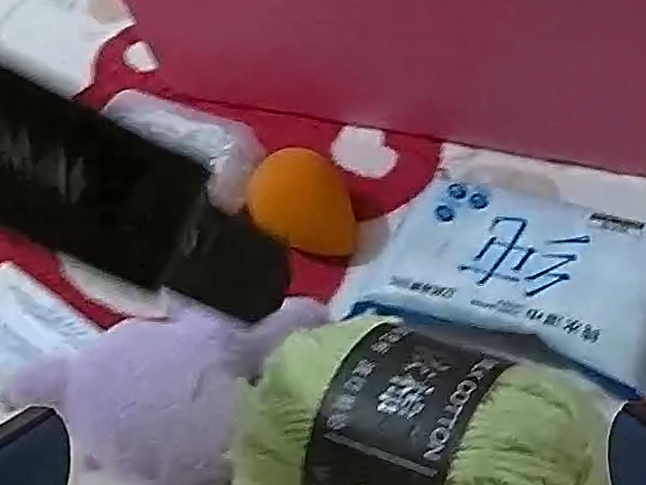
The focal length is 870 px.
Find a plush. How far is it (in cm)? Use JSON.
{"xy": [155, 401], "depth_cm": 30.4}
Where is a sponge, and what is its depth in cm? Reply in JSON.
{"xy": [304, 204], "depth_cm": 37.5}
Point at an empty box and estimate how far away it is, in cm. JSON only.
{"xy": [433, 18], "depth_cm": 35.3}
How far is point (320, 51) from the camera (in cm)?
40.2
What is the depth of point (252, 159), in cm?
41.1
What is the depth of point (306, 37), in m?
0.398
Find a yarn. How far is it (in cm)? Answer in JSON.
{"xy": [433, 465], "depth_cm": 23.5}
